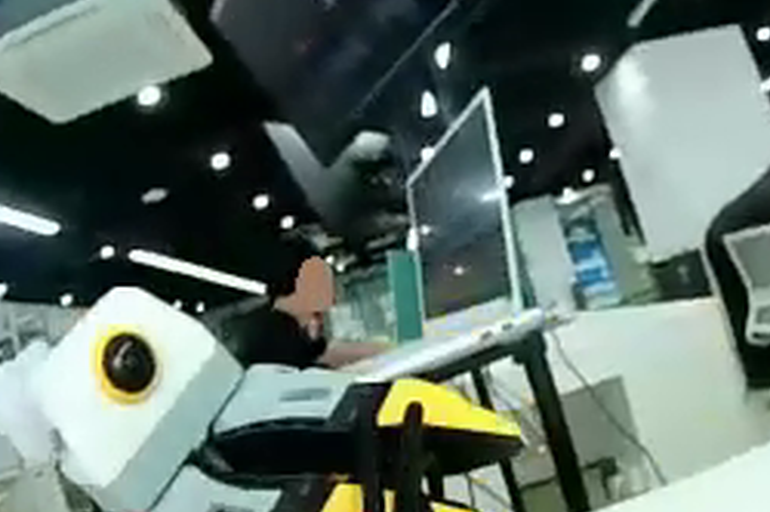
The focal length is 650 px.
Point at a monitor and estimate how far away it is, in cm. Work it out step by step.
Pixel: (457, 202)
Opposite edges: (446, 130), (473, 310)
Span in pixels = √((473 - 446)² + (310 - 130)²) = 182 px
True span ≈ 23.2 cm
Distance from the camera = focal length × true span / span in pixels = 650 × 23.2 / 182 = 82.9 cm
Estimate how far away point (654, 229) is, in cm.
504.3
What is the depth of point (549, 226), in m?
5.914
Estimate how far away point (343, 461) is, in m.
0.217
